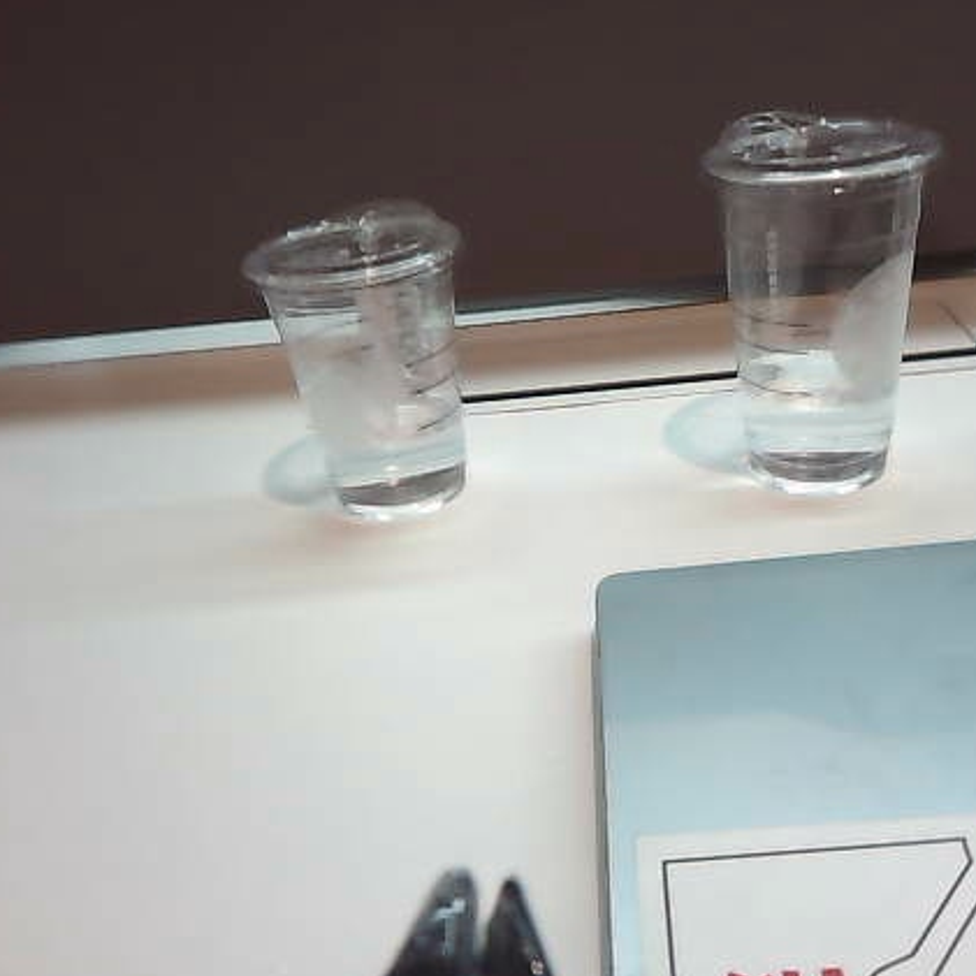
range to the silver laptop at [937, 703]: 315 millimeters
distance camera to the coffee cup at [819, 309]: 430 millimeters
the coffee cup at [819, 309] left-right relation to gripper: right
the silver laptop at [937, 703] sideways distance from gripper: 113 millimeters to the right
